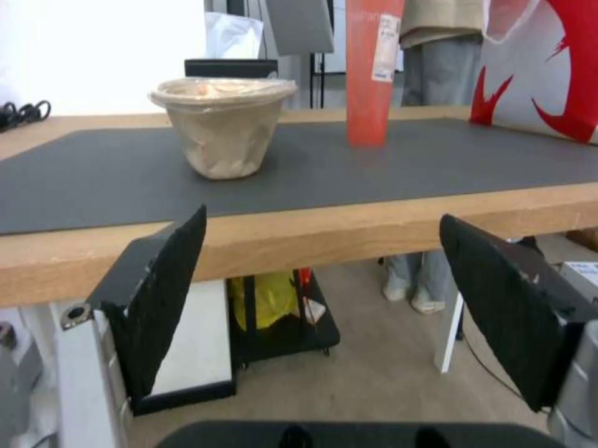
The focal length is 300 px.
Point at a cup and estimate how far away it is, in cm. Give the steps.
Location: (370, 74)
Edge pixels: (346, 73), (393, 73)
Size in pixels = 393 - 346 = 47 px
True size ~ 6.2 cm
Distance from the camera = focal length * true size / size in pixels = 300 * 6.2 / 47 = 39.6 cm
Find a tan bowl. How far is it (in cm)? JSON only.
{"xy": [224, 125], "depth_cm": 26.1}
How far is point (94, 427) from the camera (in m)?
0.055
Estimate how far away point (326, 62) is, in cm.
267.7
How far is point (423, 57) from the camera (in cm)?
113.5
